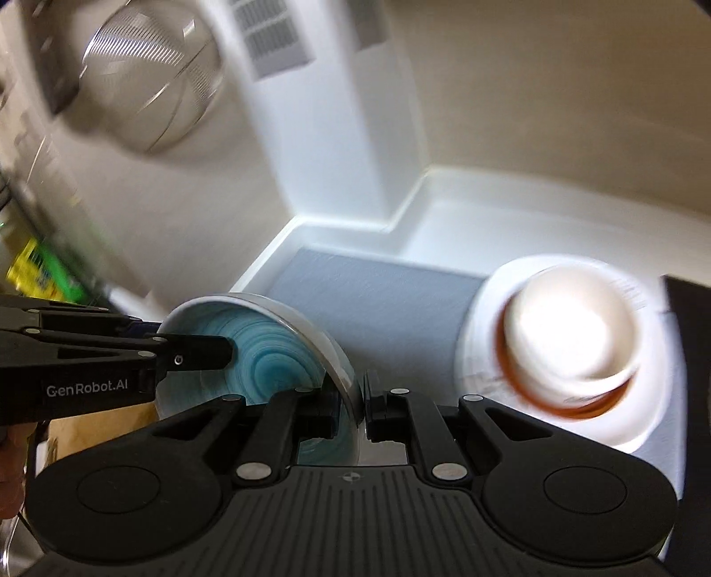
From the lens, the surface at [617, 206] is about 12.9 in away.
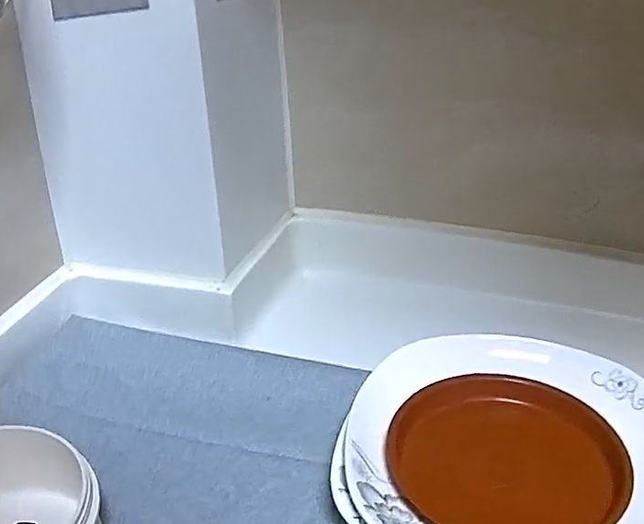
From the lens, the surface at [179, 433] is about 16.7 in away.
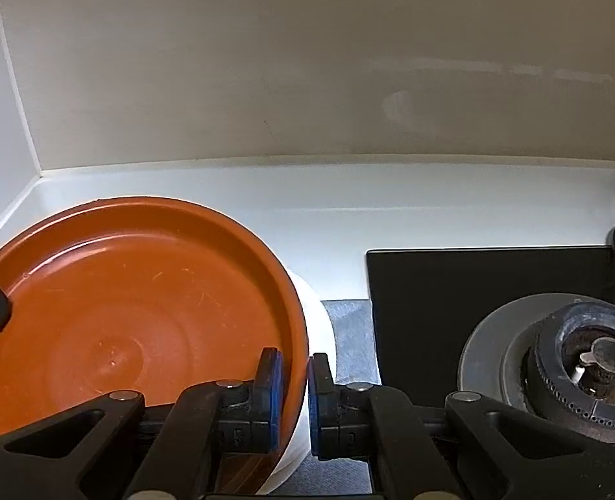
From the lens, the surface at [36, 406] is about 5.9 in away.
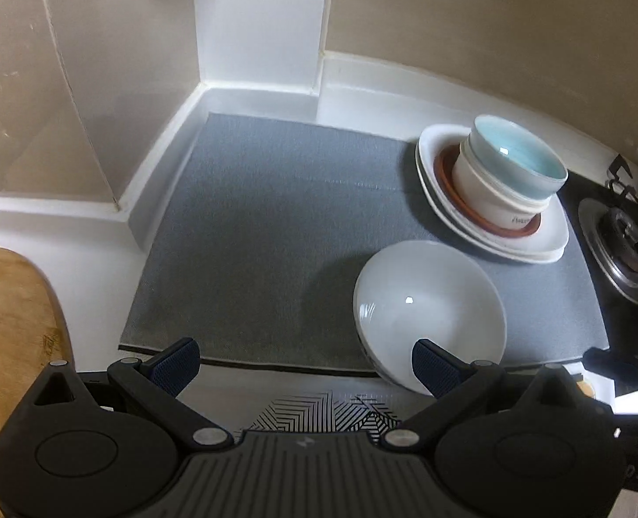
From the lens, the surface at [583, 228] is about 14.5 in away.
